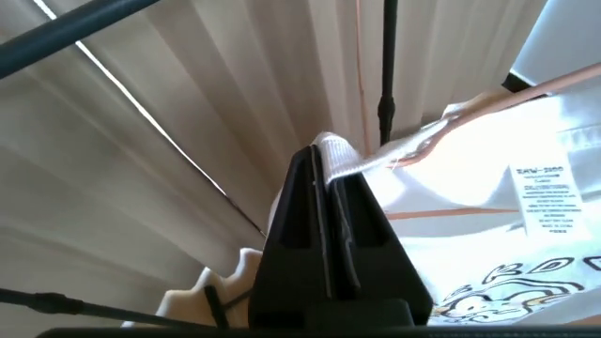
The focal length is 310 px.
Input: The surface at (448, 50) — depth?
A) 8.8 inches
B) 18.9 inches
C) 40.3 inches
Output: C
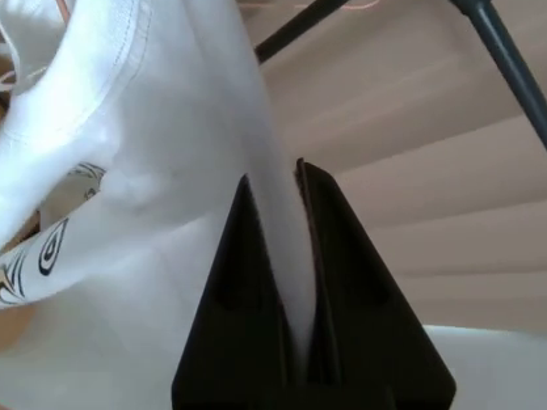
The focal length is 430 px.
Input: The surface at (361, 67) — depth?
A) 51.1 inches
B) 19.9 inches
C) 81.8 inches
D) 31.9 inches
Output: D
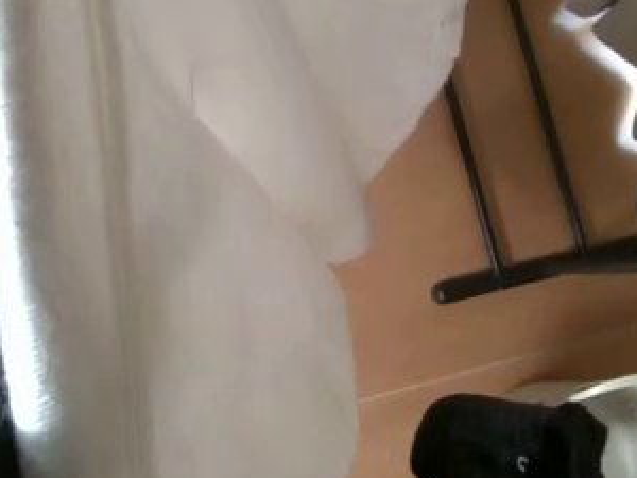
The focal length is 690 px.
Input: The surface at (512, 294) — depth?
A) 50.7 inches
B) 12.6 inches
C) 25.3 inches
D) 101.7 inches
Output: A
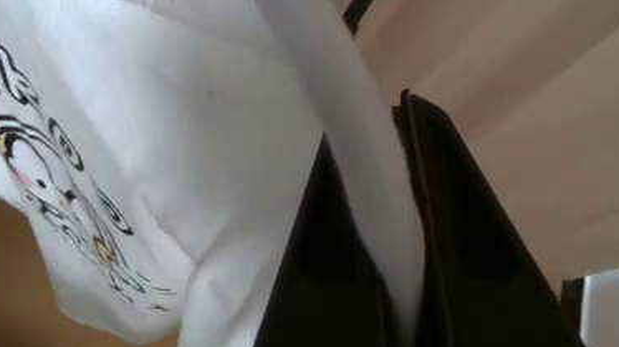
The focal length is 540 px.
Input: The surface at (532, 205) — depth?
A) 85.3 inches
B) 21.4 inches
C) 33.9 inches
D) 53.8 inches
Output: D
